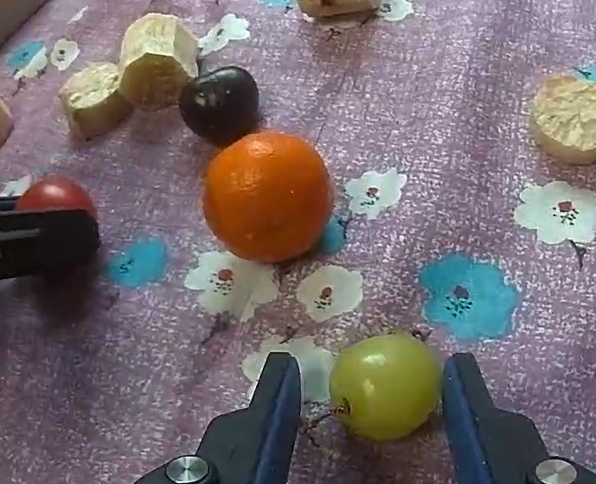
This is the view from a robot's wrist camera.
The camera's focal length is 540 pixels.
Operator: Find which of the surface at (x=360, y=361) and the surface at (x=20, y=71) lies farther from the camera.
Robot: Probably the surface at (x=20, y=71).
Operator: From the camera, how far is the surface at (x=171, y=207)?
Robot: 7.1 inches or so.
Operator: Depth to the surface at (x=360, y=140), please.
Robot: 6.9 inches.
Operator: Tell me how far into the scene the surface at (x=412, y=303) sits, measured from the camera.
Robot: The depth is 5.5 inches.
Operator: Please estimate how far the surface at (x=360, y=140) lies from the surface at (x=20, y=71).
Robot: Roughly 7.6 inches in a straight line.
